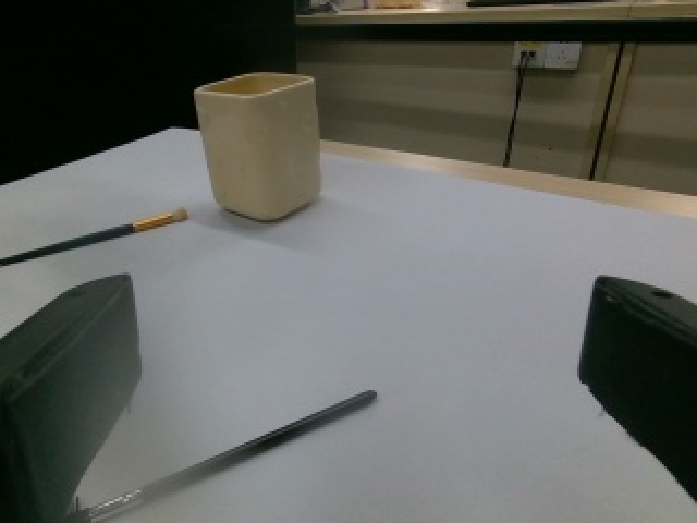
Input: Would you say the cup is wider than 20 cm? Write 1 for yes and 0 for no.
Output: 0
